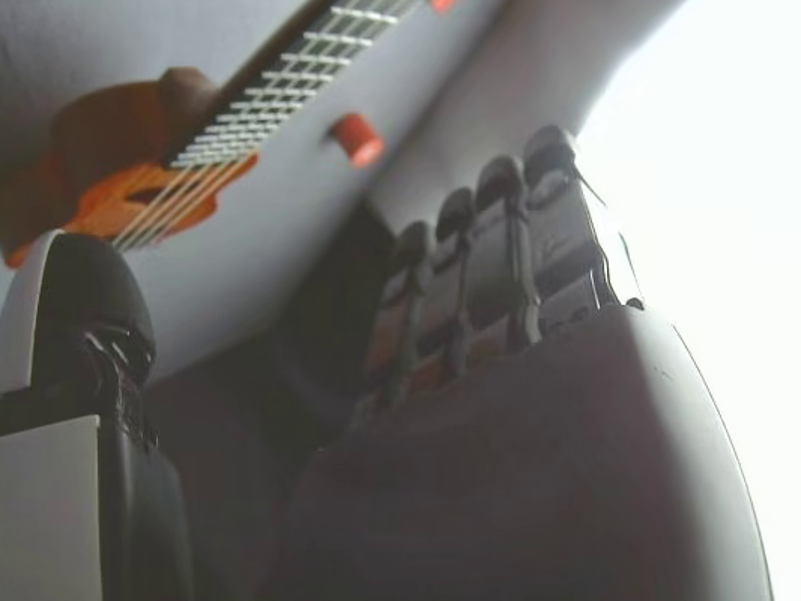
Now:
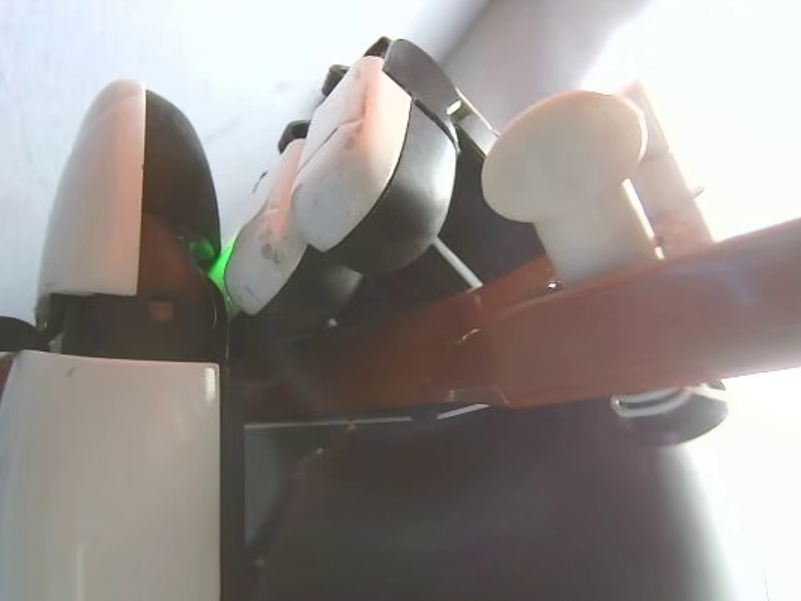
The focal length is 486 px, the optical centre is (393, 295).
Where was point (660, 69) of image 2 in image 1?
[661, 89]
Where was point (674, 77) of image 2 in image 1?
[675, 96]
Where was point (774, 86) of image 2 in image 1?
[772, 99]
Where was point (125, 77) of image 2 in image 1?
hidden
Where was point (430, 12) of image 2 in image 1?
[439, 44]
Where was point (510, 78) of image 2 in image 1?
[514, 106]
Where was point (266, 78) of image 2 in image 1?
hidden
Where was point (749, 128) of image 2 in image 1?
[750, 139]
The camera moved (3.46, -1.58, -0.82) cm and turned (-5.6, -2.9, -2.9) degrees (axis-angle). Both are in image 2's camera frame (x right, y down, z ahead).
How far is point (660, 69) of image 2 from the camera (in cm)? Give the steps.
Same point in image 1: (661, 89)
Lens distortion: small
With the camera's turn undone = (661, 89) rotated by (5.6, 2.9, 2.9) degrees = (720, 39)
Shift in x = 720 - 660 = 60 px
Pixels from centre = 720 - 393 = 327 px
Depth = (focal length × move right - pixels from centre × move ahead) / shift = (486 × 3.46 - 327 × (-0.82)) / 60 = (1681.56 - (-268.14)) / 60 = 1949.7 / 60 = 32.5 cm
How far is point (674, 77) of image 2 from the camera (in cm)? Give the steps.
Same point in image 1: (675, 96)
Lens distortion: small
With the camera's turn undone = (675, 96) rotated by (5.6, 2.9, 2.9) degrees = (735, 47)
Shift in x = 735 - 674 = 61 px
Pixels from centre = 735 - 393 = 342 px
Depth = (focal length × move right - pixels from centre × move ahead) / shift = (486 × 3.46 - 342 × (-0.82)) / 61 = (1681.56 - (-280.44)) / 61 = 1962 / 61 = 32.2 cm
